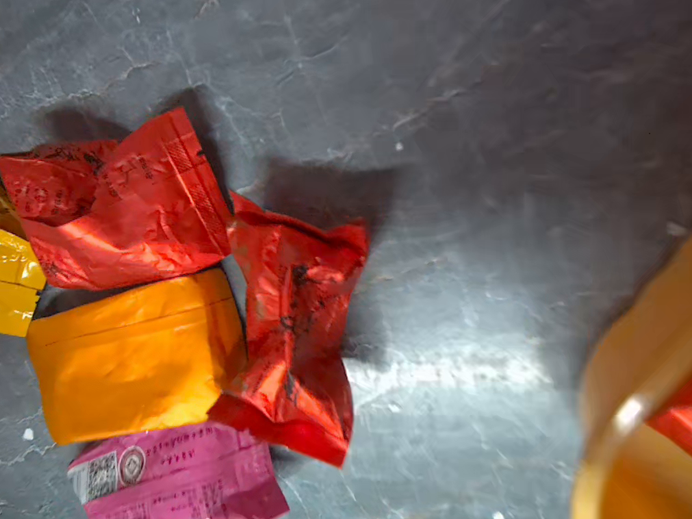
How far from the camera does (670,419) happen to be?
126 mm

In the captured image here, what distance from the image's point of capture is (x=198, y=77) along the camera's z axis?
188mm

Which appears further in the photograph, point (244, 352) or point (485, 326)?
point (244, 352)

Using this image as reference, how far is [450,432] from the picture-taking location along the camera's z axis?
186 millimetres

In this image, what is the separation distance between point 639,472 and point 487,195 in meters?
0.108

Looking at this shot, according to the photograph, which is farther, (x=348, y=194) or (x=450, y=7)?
(x=348, y=194)

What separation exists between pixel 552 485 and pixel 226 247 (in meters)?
0.159

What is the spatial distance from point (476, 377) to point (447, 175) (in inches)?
2.91

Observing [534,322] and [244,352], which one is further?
[244,352]

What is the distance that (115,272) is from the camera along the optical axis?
0.182 metres

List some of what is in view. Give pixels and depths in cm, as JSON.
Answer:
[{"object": "orange bag", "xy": [133, 359], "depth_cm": 19.1}]

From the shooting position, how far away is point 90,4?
0.195 metres

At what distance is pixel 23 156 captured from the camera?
0.184m

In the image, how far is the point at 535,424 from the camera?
6.87 inches

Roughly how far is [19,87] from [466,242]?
20.3 cm

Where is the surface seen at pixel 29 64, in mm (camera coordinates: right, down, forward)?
(-136, -77, 210)

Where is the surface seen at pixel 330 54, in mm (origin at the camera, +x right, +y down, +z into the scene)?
(-5, -68, 171)

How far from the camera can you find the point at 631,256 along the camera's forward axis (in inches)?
6.04
